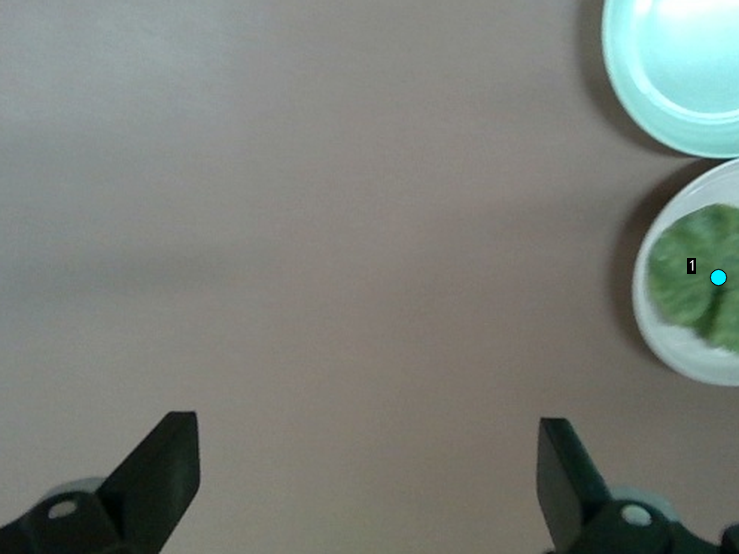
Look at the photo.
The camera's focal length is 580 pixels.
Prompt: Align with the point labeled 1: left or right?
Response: right

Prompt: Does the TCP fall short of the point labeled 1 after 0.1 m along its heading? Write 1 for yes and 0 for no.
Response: 1

